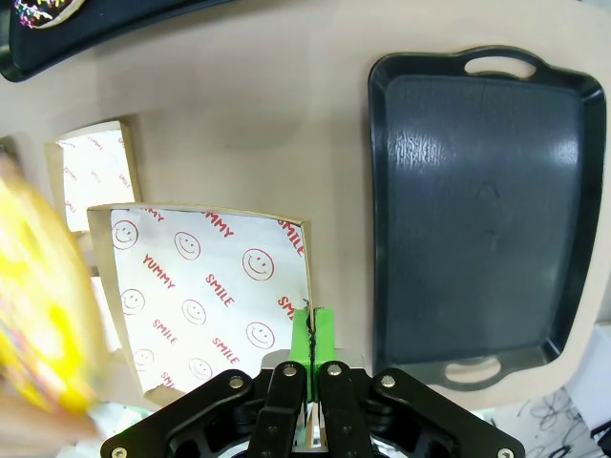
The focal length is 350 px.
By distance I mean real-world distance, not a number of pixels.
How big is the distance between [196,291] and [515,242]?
355mm

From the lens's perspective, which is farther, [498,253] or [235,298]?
[498,253]

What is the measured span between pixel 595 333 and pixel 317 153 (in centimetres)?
190.4

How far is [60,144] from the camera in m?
0.349

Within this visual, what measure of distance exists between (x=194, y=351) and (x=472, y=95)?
0.334 meters

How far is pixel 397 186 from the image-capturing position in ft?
1.134

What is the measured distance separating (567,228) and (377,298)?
0.258 meters

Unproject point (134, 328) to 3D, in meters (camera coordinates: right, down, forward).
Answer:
(-0.103, 0.054, 0.180)

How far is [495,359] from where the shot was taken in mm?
414

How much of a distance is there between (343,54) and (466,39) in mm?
127

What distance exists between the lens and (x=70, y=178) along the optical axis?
364mm

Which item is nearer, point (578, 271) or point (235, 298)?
point (235, 298)

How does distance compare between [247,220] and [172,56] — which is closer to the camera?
[247,220]

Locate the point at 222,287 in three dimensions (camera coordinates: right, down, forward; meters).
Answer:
(-0.040, 0.024, 0.156)

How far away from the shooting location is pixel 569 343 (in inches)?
16.25

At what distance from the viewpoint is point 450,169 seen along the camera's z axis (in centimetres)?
33.5

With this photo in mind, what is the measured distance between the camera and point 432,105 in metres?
0.314

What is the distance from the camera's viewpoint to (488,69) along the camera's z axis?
0.294 meters

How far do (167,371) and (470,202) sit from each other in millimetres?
325

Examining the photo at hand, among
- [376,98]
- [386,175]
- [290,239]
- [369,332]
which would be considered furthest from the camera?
[369,332]

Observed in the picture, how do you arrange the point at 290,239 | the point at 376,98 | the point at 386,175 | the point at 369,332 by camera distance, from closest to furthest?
the point at 290,239, the point at 376,98, the point at 386,175, the point at 369,332

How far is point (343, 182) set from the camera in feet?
1.138

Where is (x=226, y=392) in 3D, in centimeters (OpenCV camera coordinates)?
(-2.4, 4.5, 9.2)
